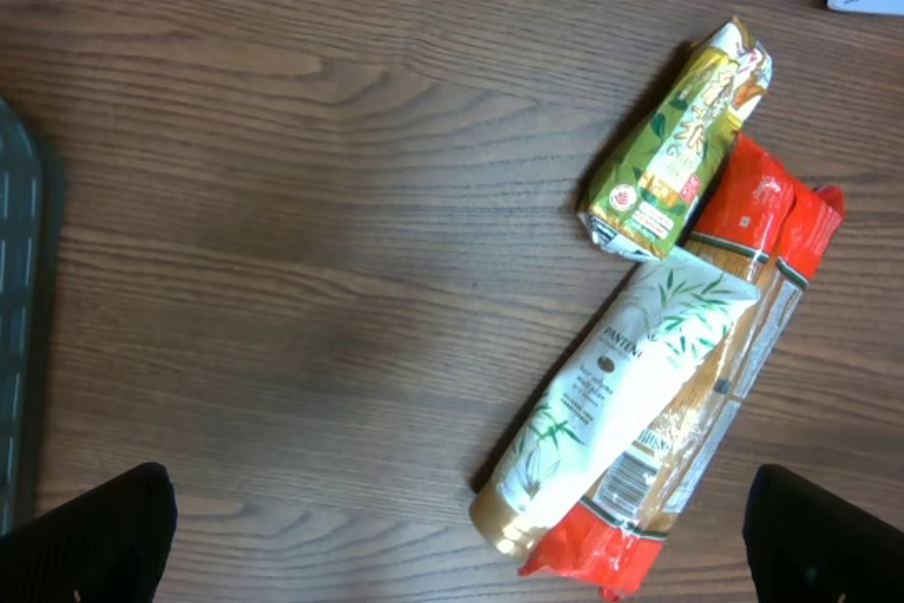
- required lateral move for the green packet at (658,170): Right
- the green packet at (658,170) depth (from camera): 30 centimeters
- the red-ended packet at (770,220) side relative to gripper (left/right): Right
